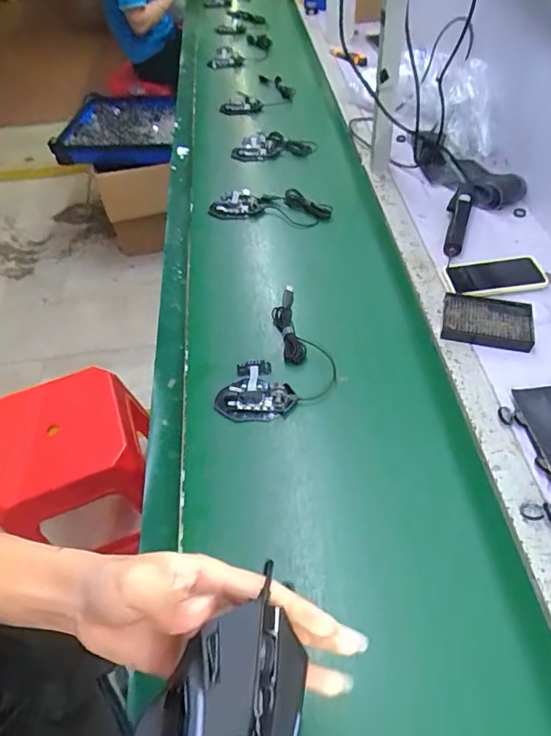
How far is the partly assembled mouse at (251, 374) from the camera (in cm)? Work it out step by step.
Edges: (293, 291), (217, 411)
Physical size ≈ 22.5 cm
Size in pixels = √((293 − 217)² + (411 − 291)²) = 142 px
Focal length ≈ 470 px
Depth = focal length × physical size / size in pixels = 470 × 22.5 / 142 = 74.5 cm
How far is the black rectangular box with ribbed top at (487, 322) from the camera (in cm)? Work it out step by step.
Edges: (442, 315), (534, 329)
Physical size ≈ 15.1 cm
Size in pixels = √((534 − 442)² + (329 − 315)²) = 93 px
Depth = focal length × physical size / size in pixels = 470 × 15.1 / 93 = 76.3 cm
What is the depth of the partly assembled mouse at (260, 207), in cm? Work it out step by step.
Edges: (212, 202), (332, 213)
Physical size ≈ 25.5 cm
Size in pixels = √((332 − 212)² + (213 − 202)²) = 121 px
Depth = focal length × physical size / size in pixels = 470 × 25.5 / 121 = 99.0 cm
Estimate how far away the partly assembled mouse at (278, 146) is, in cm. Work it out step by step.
Edges: (231, 152), (315, 144)
Physical size ≈ 20.9 cm
Size in pixels = √((315 − 231)² + (152 − 144)²) = 84 px
Depth = focal length × physical size / size in pixels = 470 × 20.9 / 84 = 116.9 cm
